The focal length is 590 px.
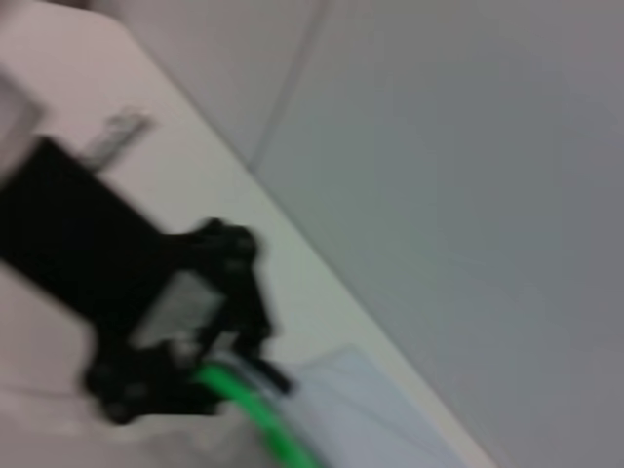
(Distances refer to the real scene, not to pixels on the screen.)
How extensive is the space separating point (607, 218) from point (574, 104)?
0.07 metres

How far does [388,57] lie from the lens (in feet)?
1.48

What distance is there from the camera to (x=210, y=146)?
0.60 meters

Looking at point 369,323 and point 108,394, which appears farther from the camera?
point 369,323

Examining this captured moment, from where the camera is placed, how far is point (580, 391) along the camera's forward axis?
38.0cm

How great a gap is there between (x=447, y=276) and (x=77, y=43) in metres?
0.45

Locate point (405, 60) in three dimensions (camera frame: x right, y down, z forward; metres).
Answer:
(0.064, -0.129, 0.440)

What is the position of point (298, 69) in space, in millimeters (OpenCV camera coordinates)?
(-17, -145, 518)

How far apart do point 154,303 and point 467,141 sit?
280mm

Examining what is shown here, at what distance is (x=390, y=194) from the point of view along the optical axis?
47.5 cm

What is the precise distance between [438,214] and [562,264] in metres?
0.10

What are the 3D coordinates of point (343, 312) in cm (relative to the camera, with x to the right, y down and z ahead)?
(2.1, 6.6, 50.4)

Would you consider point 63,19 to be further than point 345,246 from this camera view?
Yes

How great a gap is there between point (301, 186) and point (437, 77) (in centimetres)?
17.3

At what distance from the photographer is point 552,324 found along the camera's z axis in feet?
1.26

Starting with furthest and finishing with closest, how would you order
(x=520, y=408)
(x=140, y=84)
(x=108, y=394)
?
(x=140, y=84) → (x=520, y=408) → (x=108, y=394)

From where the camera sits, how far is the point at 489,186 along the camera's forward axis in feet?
1.33

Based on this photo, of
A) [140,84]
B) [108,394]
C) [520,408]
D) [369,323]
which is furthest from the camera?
[140,84]

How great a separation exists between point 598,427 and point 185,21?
1.707 feet

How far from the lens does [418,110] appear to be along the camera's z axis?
1.444 ft

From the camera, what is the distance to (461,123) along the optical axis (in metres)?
0.41

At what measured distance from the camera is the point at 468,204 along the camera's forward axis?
16.57 inches
